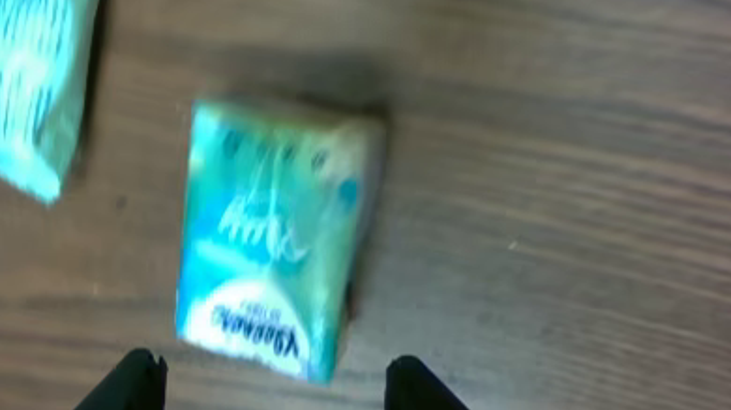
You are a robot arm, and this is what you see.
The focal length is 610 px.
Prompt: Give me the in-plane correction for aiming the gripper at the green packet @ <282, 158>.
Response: Jog 0.1 in to the left and 0.6 in up.

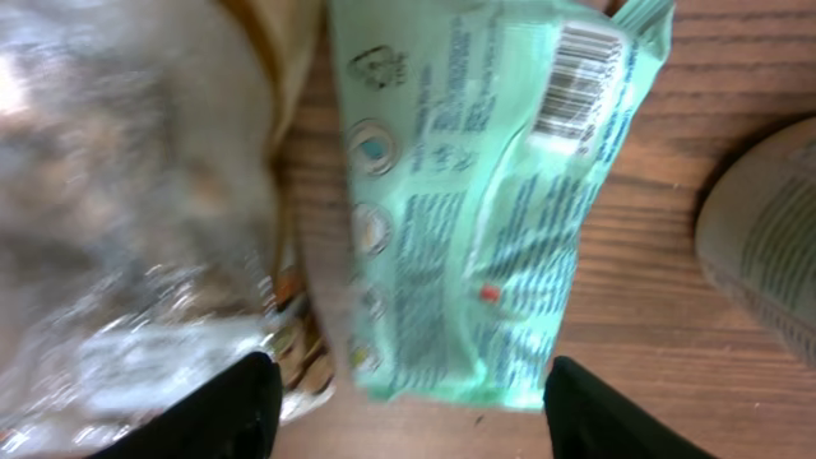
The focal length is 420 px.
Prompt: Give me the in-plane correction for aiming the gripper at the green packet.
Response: Jog 0.8 in to the right and 2.4 in up.

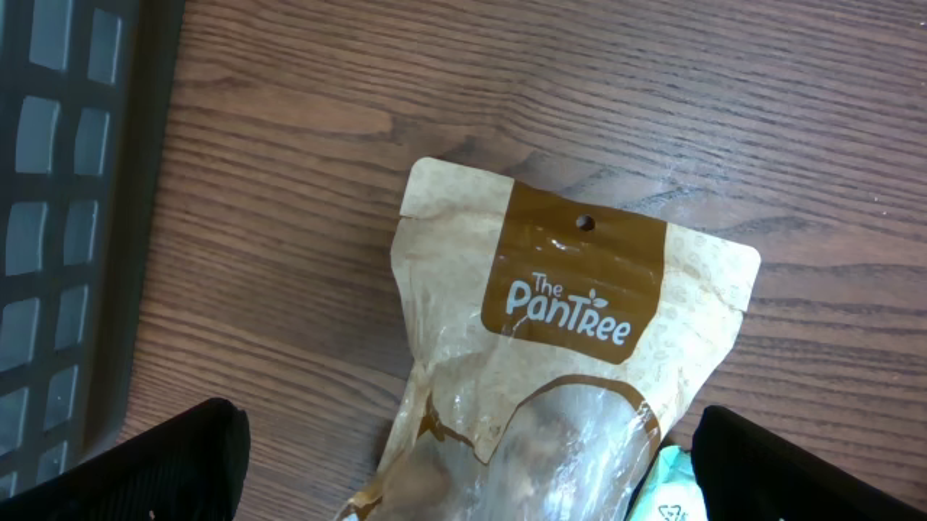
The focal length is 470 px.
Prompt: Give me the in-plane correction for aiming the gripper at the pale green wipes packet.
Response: Jog 3.4 in to the right and 4.1 in down.

